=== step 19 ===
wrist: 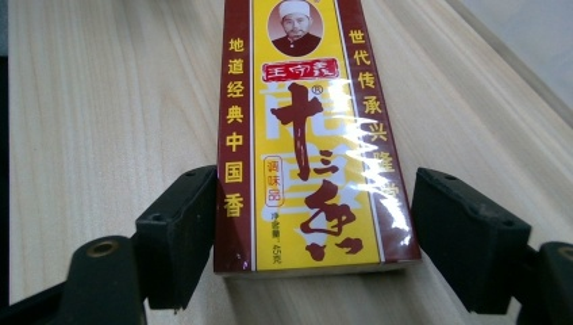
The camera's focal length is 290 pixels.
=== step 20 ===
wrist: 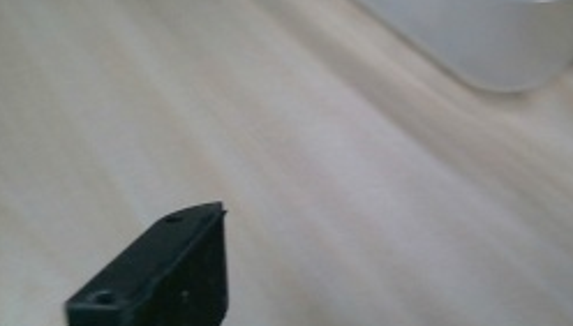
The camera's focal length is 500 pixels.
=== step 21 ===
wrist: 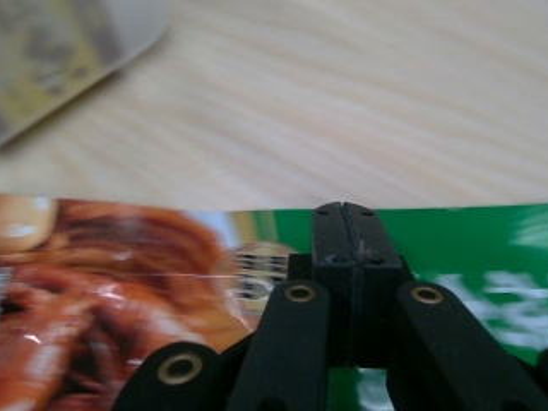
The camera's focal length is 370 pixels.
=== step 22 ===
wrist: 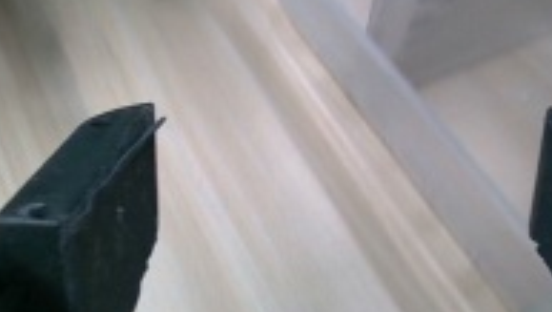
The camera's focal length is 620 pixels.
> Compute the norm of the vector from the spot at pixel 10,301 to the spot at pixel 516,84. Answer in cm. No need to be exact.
About 23 cm
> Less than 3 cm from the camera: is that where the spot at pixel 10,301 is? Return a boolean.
False
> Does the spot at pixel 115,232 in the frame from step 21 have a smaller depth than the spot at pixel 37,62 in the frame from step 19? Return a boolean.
True
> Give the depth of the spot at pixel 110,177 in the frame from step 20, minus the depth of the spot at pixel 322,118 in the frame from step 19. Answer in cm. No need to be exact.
8 cm
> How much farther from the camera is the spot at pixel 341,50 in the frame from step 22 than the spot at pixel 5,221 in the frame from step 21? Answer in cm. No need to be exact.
10 cm
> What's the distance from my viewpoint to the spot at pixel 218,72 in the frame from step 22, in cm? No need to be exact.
About 26 cm
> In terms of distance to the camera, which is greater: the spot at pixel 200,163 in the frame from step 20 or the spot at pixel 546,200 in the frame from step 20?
The spot at pixel 200,163 in the frame from step 20
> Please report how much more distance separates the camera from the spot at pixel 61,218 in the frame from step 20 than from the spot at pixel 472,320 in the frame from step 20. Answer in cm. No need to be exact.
About 4 cm
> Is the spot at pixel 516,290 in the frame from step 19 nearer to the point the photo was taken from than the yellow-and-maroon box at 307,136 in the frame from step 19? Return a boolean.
True
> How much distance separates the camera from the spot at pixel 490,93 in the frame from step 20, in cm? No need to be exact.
About 18 cm
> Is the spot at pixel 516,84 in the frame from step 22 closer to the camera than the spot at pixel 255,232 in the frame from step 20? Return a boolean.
False
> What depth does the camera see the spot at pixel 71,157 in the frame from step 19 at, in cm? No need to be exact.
About 12 cm
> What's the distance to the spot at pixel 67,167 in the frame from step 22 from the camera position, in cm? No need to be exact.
About 8 cm
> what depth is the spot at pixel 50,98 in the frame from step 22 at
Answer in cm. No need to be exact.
About 26 cm
